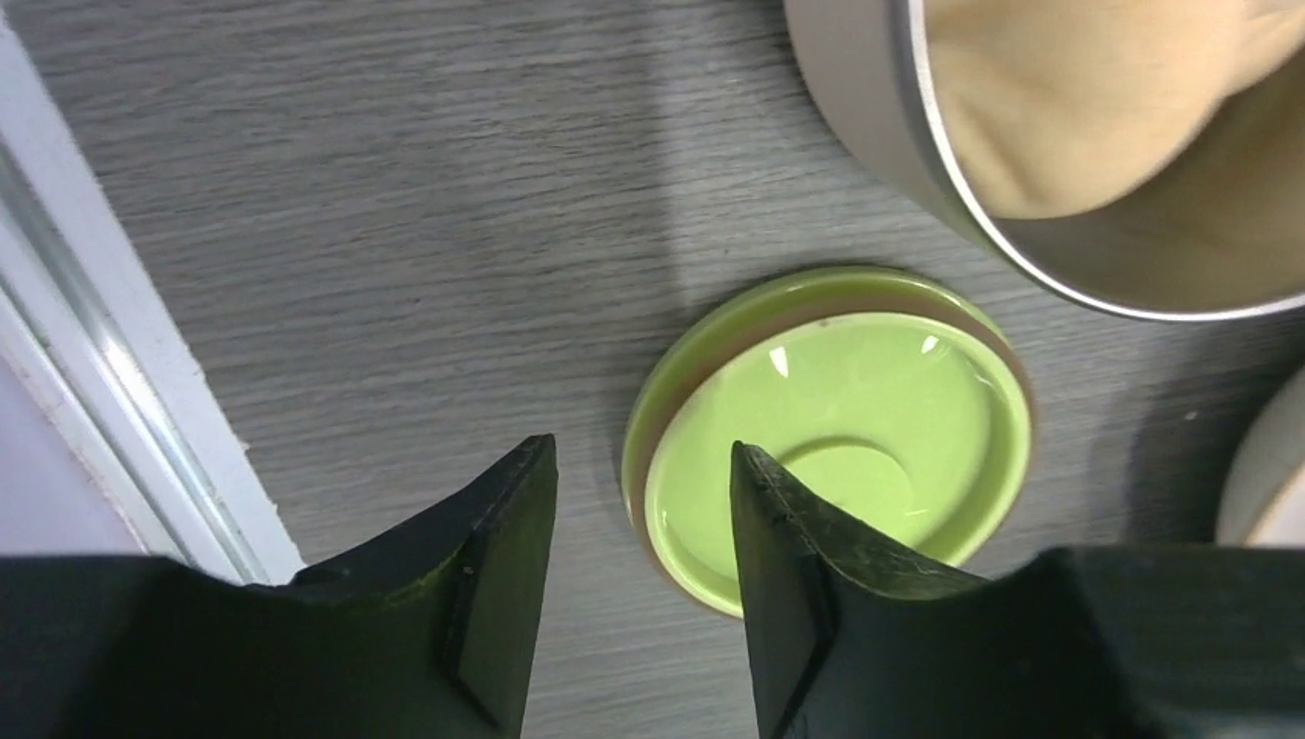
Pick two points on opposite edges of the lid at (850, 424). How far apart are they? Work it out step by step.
True size ≈ 10.8 cm
Opposite edges: (621, 480), (1027, 382)
Size in pixels = √((1027 - 621)² + (480 - 382)²) = 418 px
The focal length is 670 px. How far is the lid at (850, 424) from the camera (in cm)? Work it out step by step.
Distance = focal length · true size / size in pixels = 670 · 10.8 / 418 = 17.3 cm
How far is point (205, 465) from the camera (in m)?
0.190
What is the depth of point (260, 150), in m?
0.138
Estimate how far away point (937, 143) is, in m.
0.083
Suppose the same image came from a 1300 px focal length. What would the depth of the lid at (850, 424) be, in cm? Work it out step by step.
Distance = focal length · true size / size in pixels = 1300 · 10.8 / 418 = 33.6 cm
